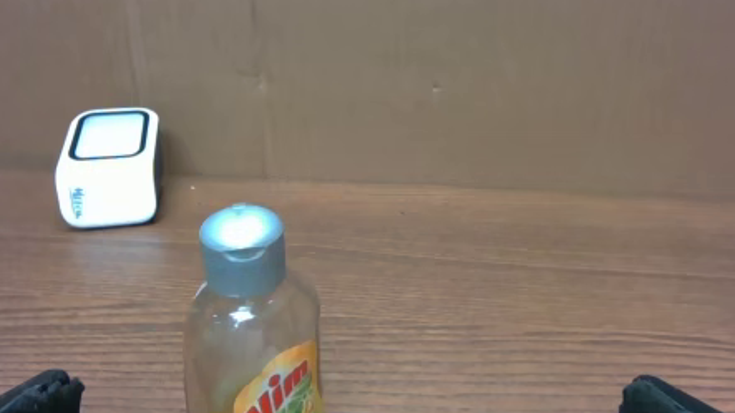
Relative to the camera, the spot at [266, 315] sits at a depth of 20.5 cm.
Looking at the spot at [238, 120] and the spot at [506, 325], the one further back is the spot at [238, 120].
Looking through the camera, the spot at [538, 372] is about 35.8 cm away.
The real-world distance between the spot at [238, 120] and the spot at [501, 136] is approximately 30.1 cm.
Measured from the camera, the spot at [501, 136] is 60.1 cm away.
